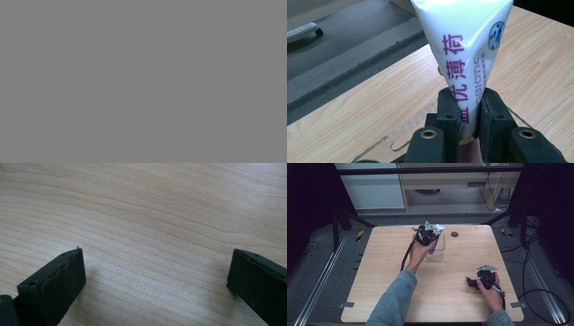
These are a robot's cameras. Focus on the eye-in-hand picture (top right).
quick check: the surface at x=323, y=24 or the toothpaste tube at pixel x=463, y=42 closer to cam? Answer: The toothpaste tube at pixel x=463, y=42, by the look of it.
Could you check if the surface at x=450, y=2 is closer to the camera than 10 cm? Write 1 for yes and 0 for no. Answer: 1
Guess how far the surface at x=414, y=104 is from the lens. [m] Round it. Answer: Roughly 0.29 m.
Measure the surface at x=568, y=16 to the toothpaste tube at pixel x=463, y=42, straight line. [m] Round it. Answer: Somewhere around 1.20 m.
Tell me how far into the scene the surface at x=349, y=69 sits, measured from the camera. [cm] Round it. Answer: I'd say 132 cm.
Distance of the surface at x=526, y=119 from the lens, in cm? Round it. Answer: The camera is 25 cm from the surface at x=526, y=119.
